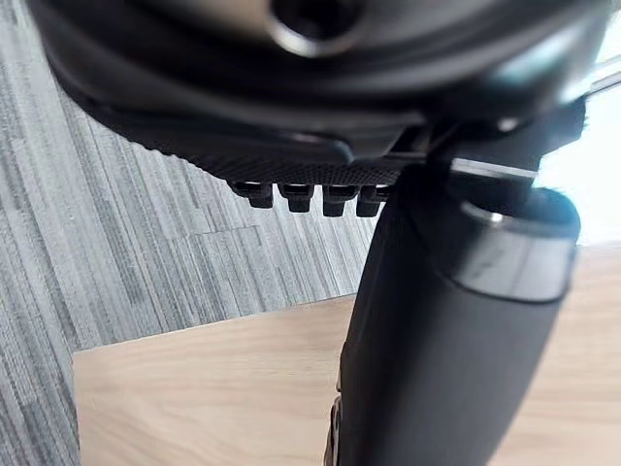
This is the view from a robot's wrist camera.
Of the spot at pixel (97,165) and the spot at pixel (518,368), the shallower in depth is the spot at pixel (518,368).
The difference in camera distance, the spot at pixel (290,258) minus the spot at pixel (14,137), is 50.3 cm.
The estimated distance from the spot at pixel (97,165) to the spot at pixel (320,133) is 79.9 cm.
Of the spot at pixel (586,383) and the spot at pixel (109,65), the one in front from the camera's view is the spot at pixel (109,65).
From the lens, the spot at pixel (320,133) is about 4.8 cm away.
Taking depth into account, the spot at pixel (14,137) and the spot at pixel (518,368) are 82.5 cm apart.
